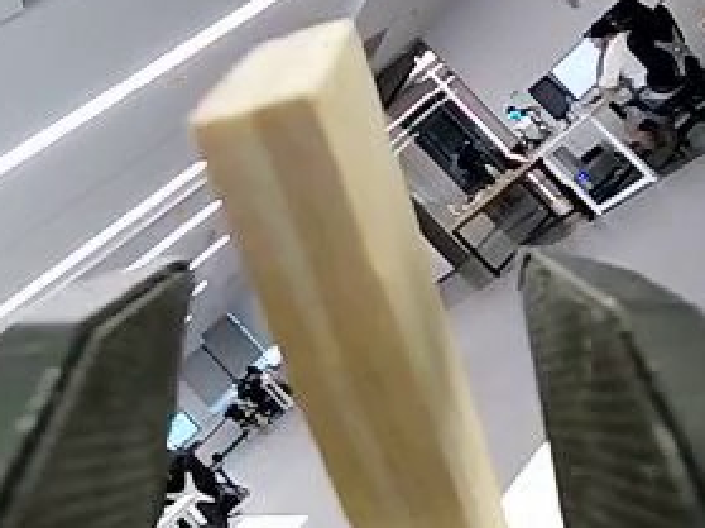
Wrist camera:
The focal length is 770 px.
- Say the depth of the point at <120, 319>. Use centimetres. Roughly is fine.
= 8
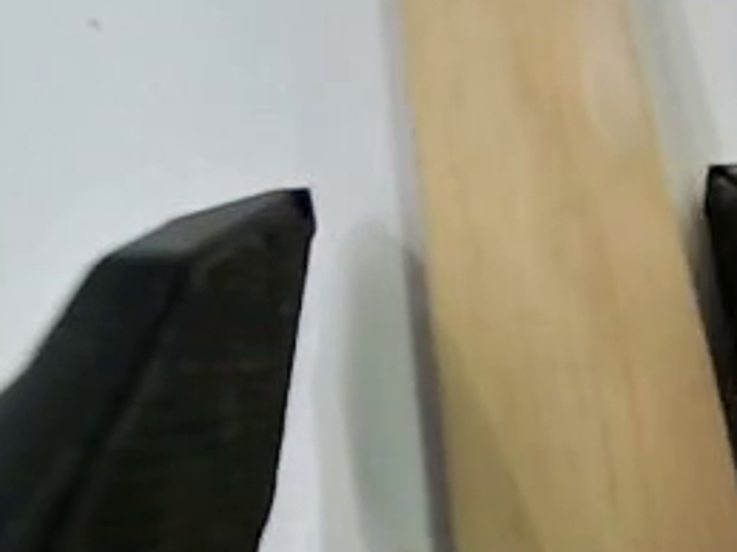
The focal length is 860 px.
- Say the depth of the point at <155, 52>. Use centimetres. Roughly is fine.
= 13
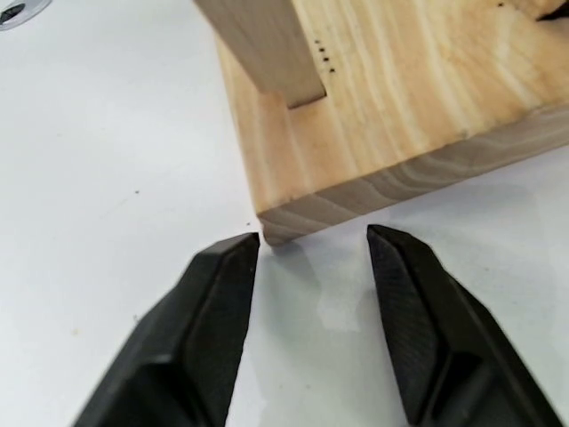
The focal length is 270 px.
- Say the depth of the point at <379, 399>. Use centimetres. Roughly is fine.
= 8
